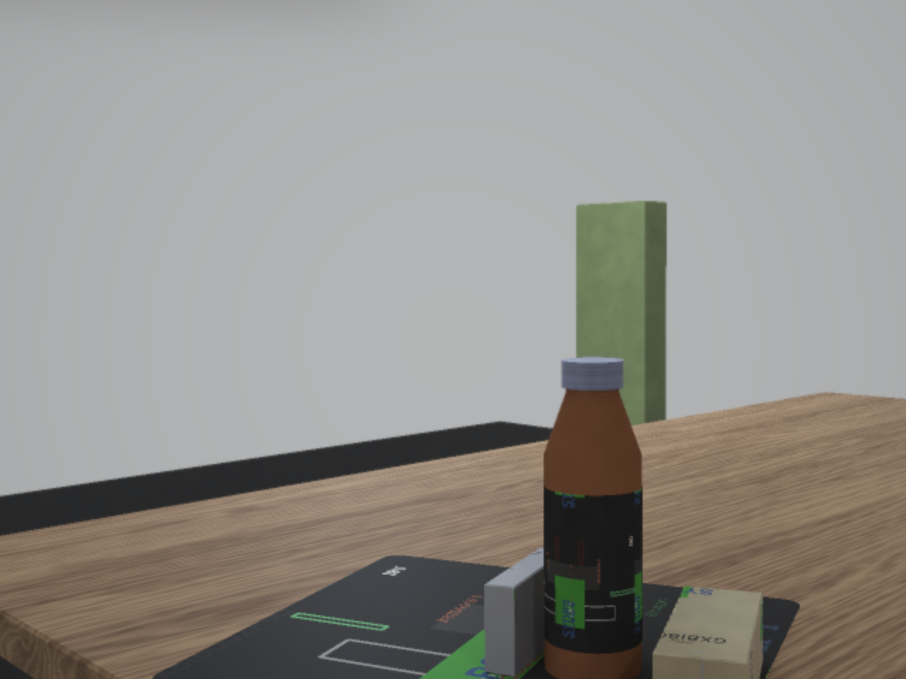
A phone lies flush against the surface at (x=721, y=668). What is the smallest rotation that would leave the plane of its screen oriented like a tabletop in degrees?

88 deg

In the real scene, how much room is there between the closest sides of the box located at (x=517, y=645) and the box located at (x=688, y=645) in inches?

2.6 inches

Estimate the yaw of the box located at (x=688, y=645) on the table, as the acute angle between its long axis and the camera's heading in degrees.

19 deg

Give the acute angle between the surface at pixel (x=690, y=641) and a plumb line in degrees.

90 deg

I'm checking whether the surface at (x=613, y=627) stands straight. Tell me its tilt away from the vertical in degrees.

0 deg

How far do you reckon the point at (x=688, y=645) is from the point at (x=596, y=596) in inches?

2.3 inches

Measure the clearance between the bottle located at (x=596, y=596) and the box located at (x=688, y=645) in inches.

0.6 inches

